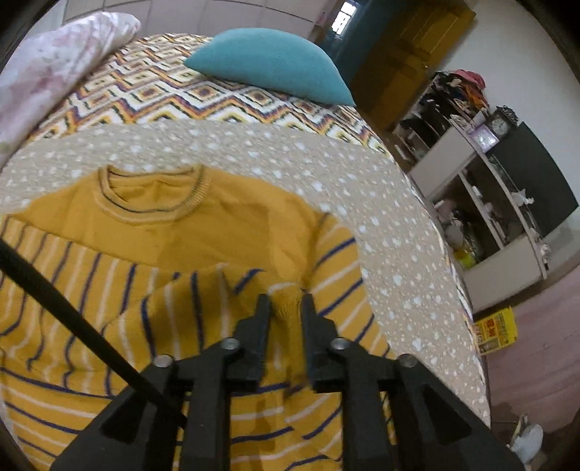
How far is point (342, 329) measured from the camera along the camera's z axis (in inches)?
6.76

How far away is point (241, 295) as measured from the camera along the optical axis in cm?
15.2

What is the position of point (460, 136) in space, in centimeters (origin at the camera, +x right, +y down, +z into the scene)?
(119.1, -73.2, 104.8)

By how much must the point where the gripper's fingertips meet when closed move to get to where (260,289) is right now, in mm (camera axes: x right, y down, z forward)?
(-18, -3, 20)

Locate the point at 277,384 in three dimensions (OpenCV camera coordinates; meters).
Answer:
(-0.007, 0.111, 0.150)

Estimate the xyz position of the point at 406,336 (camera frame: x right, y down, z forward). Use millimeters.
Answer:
(151, 117, 233)

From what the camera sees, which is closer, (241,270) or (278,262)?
(241,270)

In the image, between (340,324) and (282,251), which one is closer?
(340,324)

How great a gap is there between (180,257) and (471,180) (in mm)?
1681

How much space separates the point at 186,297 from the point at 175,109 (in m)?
0.34

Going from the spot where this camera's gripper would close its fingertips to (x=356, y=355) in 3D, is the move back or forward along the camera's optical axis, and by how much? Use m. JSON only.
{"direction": "back", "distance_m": 0.060}

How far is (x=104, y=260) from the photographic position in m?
0.15

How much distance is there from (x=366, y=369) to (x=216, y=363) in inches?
1.99

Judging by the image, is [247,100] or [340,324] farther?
[247,100]

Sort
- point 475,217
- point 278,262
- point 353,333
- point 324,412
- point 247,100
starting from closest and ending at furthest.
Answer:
point 324,412
point 353,333
point 278,262
point 247,100
point 475,217

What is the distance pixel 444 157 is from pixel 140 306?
1.75m

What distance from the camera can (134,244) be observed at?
0.568 feet

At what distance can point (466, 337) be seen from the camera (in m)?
0.27

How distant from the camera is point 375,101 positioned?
6.974 feet

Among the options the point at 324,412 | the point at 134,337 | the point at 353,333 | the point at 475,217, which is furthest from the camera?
the point at 475,217

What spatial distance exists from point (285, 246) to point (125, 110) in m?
0.38

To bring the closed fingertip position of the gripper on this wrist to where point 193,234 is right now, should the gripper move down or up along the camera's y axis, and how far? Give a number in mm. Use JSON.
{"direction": "up", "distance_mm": 43}

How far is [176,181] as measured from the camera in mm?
220

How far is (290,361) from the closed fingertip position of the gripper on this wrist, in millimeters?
56

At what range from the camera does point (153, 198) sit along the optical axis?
202mm

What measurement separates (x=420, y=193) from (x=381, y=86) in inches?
62.31

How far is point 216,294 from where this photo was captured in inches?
5.90
